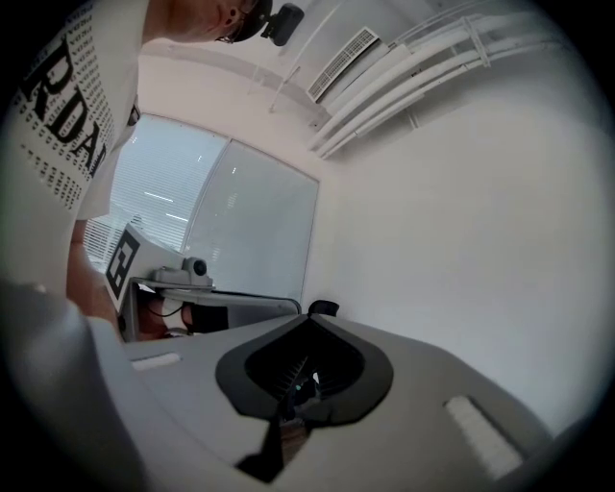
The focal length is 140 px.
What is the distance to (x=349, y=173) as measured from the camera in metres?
1.746

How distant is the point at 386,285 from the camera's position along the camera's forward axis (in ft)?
3.290

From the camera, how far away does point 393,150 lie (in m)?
1.196

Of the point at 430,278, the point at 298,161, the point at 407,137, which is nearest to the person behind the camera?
the point at 430,278

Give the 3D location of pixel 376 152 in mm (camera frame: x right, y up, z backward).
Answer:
(769, 1046, -1403)

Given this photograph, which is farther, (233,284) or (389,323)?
(233,284)

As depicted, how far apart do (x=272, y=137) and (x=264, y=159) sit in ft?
1.119

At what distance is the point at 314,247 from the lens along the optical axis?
5.115 feet

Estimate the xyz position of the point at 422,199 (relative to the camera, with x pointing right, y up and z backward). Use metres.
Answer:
(0.850, 0.334, -0.897)

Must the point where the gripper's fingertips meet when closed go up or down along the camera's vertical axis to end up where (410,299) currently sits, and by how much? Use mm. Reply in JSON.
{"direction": "down", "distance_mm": 319}

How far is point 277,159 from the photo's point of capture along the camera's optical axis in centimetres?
142.1

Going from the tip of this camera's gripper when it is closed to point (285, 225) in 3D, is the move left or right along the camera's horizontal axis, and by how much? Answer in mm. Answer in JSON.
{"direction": "left", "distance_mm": 218}

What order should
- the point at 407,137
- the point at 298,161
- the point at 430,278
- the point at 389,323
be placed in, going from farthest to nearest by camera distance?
the point at 298,161 > the point at 407,137 > the point at 389,323 > the point at 430,278

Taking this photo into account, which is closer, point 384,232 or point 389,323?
point 389,323

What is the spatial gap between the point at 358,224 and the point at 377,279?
1.915ft

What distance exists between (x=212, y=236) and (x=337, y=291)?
49.76 inches

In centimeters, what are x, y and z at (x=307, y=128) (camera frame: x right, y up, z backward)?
(-2.3, 161.3, -170.4)

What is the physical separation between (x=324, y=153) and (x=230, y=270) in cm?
172.5

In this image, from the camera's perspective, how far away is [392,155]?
119.8 cm

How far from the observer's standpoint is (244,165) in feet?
4.050

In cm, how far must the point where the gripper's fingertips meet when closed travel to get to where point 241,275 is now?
118.8

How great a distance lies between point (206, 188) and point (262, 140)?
0.820 metres

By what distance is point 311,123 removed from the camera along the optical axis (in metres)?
1.731

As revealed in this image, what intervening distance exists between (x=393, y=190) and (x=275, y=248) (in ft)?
3.916

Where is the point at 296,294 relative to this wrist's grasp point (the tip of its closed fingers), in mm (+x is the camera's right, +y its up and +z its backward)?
(-115, -451, -1288)

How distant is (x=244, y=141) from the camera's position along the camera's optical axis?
1233 millimetres
